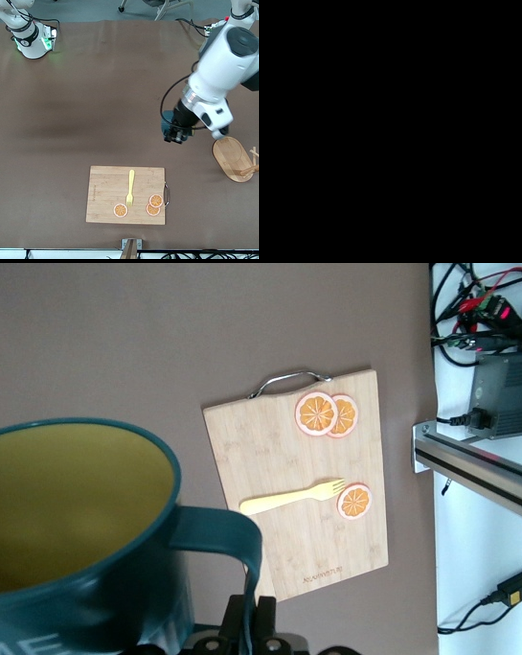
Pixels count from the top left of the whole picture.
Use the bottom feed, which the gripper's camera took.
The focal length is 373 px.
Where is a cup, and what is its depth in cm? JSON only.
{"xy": [71, 545], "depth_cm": 16.3}
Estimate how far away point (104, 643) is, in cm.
10.9
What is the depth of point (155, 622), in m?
0.123
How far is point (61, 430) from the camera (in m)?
0.140
